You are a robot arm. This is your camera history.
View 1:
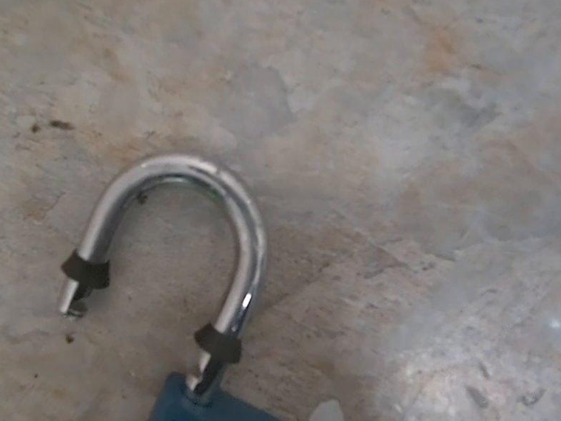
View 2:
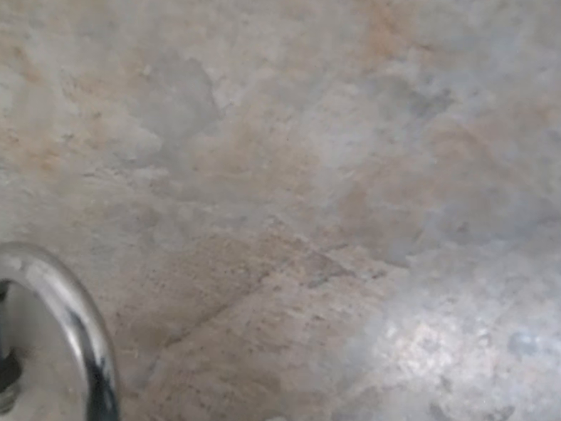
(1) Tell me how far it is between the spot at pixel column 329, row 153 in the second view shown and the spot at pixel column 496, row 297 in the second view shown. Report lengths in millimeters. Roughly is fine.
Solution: ~38mm
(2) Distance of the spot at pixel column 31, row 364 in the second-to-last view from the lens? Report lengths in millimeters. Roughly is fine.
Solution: ~99mm
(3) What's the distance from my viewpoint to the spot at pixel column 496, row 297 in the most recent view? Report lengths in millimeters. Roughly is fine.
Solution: ~96mm
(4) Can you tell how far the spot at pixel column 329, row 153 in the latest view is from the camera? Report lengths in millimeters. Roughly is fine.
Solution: ~89mm
